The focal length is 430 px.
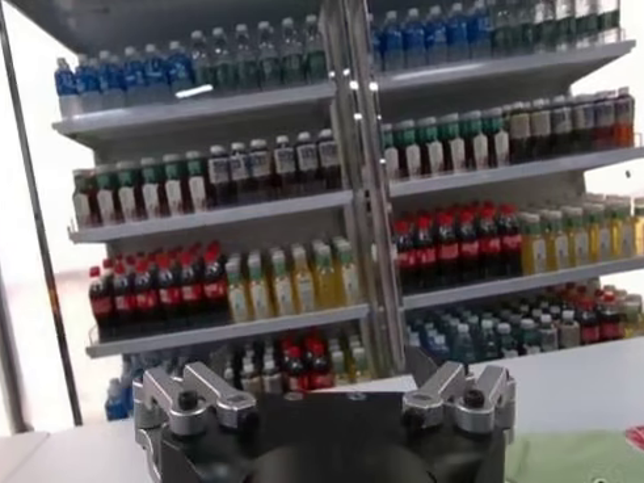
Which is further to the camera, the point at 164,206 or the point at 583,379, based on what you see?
the point at 164,206

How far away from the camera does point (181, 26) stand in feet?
4.990

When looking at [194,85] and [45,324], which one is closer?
[194,85]

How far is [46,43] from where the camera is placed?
1698 mm

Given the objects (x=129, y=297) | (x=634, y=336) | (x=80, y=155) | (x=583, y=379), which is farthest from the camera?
(x=80, y=155)

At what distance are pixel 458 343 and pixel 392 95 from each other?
860 mm

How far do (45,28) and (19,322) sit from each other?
4.092 ft

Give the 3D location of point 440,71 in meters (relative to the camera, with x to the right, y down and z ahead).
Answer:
(0.369, -0.535, 1.400)

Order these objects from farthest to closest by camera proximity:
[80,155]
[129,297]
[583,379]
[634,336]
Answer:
[80,155], [634,336], [129,297], [583,379]

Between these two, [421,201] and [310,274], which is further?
[421,201]

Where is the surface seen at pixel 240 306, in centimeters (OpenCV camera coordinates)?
(-25.4, 20.0, 132.2)

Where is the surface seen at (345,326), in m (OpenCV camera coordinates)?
(0.081, 0.304, 1.564)

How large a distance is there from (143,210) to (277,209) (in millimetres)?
423

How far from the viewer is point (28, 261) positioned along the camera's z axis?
5.946 ft

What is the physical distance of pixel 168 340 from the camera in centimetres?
127.8

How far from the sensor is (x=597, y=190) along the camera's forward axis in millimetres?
1806

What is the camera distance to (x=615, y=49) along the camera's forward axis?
1448mm

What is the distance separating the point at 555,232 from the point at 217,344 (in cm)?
119.8

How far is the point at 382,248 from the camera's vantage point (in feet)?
4.096

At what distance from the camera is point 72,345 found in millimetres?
1771

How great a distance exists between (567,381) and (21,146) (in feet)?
4.474

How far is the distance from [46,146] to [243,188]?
1.027 metres

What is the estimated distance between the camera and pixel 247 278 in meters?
1.351
